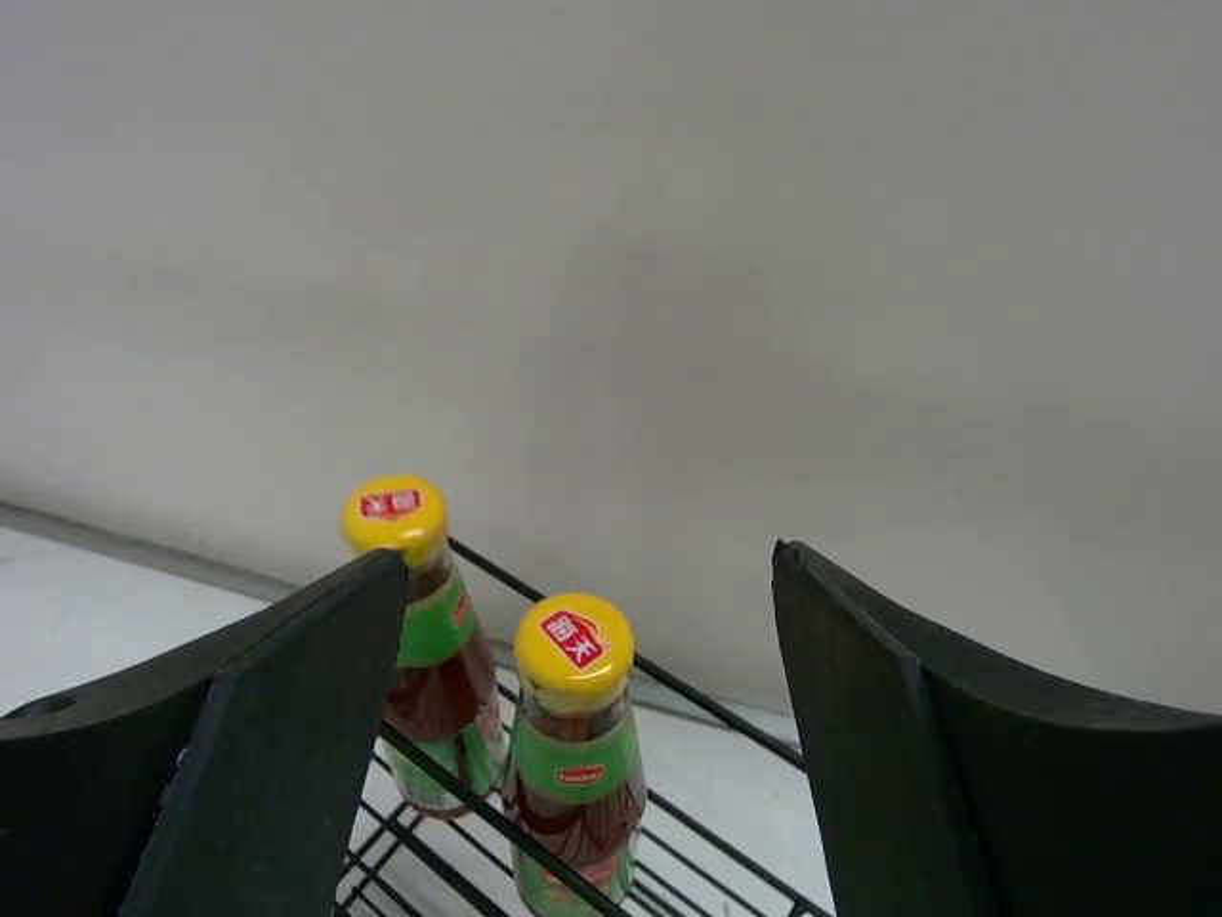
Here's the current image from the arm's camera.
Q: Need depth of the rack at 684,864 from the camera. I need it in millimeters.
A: 464mm.
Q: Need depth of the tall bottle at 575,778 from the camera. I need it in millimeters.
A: 225mm.
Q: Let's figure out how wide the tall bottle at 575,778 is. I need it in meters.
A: Approximately 0.039m.
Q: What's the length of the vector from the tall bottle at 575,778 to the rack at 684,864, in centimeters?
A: roughly 28.9cm
